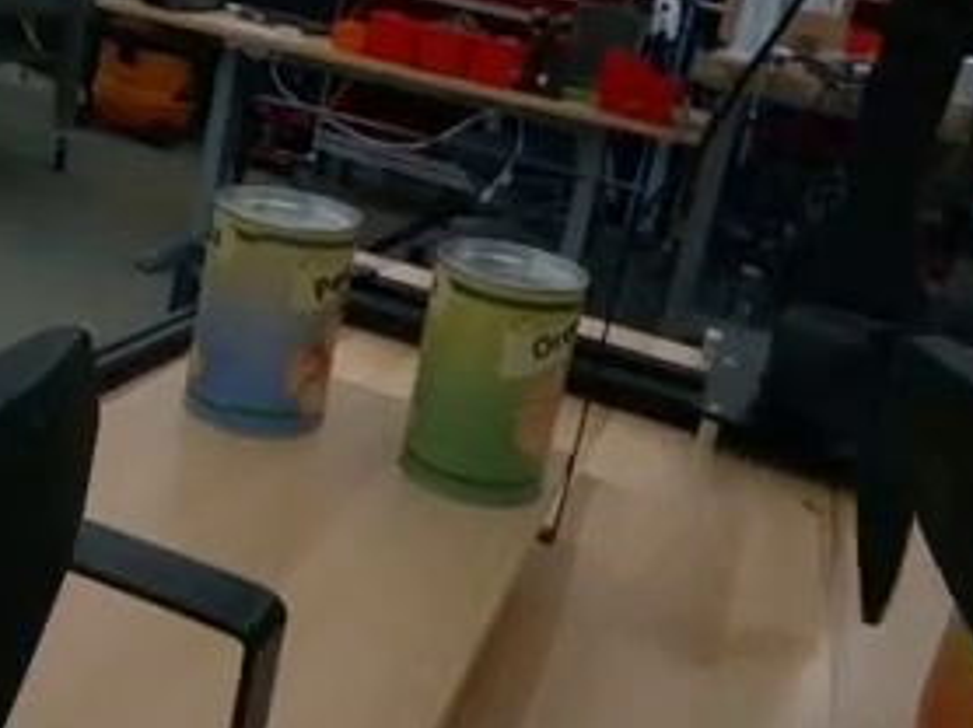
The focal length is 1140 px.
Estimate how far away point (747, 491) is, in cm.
65.8
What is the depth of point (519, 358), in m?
0.47
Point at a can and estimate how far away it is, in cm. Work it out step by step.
Pixel: (281, 243)
Endpoints: (202, 300), (337, 323)
Size in pixels = √((337 - 202)² + (323 - 300)²) = 137 px
Actual size ≈ 6.1 cm
Depth = focal length × actual size / size in pixels = 1140 × 6.1 / 137 = 50.8 cm
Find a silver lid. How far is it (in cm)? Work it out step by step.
Pixel: (505, 264)
Endpoints: (439, 249), (585, 285)
Size in pixels = √((585 - 439)² + (285 - 249)²) = 150 px
Actual size ≈ 6.4 cm
Depth = focal length × actual size / size in pixels = 1140 × 6.4 / 150 = 48.6 cm
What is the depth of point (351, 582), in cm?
41.3
